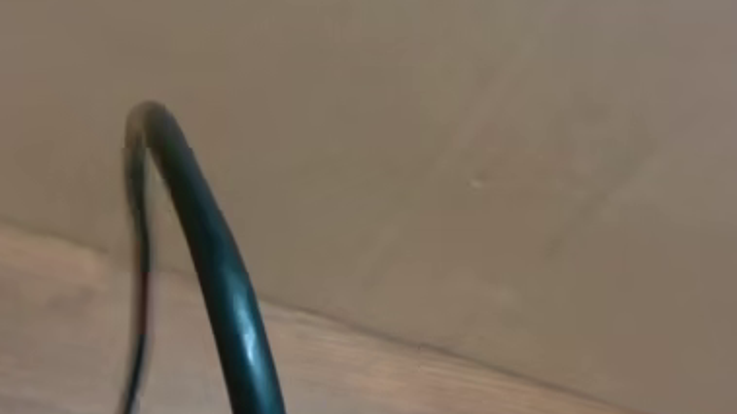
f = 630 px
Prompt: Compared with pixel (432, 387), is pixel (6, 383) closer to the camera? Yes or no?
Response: yes

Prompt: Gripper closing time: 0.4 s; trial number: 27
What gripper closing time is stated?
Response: 0.4 s

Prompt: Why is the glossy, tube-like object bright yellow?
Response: The glossy, tube-like object is not bright yellow but a very dark, greenish black.

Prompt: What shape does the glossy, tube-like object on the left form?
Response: A narrow, upside-down U

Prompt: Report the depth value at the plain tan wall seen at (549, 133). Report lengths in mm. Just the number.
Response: 497

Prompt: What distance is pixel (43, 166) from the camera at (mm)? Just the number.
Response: 529

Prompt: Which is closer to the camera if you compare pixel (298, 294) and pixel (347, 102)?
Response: pixel (347, 102)

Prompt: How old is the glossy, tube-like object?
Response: The photo cannot show its age.

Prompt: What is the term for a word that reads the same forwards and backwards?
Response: Such a word is called a palindrome.

